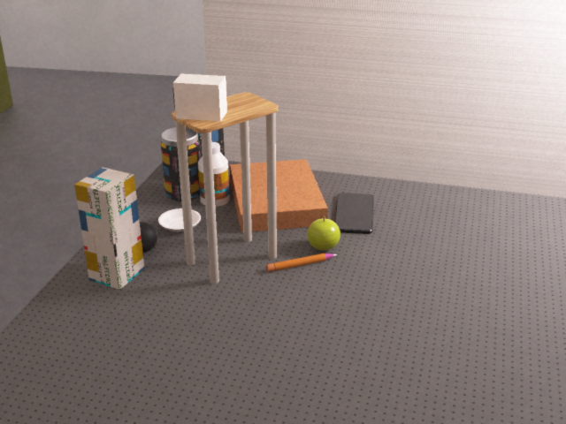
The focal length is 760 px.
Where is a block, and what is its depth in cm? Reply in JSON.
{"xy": [200, 97], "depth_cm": 117.4}
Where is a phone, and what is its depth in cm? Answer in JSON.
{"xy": [355, 213], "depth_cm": 150.3}
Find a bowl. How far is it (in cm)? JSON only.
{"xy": [175, 220], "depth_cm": 149.0}
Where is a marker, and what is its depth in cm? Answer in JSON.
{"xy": [298, 261], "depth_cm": 134.4}
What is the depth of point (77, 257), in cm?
138.1
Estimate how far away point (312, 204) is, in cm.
147.0
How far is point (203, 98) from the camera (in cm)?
117.4
